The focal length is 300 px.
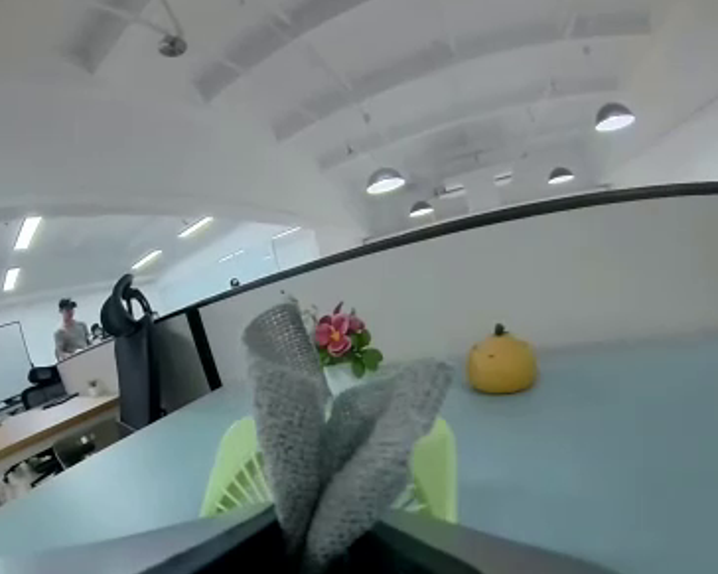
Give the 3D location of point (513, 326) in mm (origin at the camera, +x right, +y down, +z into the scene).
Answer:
(279, 62, 509)

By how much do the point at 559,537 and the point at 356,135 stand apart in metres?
5.193

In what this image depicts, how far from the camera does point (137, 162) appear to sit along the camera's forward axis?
7.406ft

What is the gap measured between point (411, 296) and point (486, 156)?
571.0 cm

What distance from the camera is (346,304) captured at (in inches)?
24.47

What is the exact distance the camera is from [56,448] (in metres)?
0.584

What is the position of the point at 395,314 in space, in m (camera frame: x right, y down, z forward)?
(0.072, 0.053, 0.586)

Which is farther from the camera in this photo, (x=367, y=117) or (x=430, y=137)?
(x=430, y=137)

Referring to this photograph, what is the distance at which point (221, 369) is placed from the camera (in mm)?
778

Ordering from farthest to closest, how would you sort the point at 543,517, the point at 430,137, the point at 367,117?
1. the point at 430,137
2. the point at 367,117
3. the point at 543,517

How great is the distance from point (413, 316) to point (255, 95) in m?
3.936

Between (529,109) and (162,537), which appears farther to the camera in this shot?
(529,109)

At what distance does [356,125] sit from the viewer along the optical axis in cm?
440.8

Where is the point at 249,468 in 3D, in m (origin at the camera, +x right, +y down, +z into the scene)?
(-0.057, 0.095, 0.130)

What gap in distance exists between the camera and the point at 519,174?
5.307 meters

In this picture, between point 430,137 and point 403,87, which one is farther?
point 430,137

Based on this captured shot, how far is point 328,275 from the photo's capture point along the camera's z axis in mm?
630

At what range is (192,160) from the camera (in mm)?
2845

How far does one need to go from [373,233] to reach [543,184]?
11.076ft

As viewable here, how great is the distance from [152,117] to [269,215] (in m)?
1.833

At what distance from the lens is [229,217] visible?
3.386m

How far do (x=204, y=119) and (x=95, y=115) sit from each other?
129.4cm

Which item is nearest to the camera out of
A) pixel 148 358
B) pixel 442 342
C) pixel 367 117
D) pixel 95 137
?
pixel 442 342
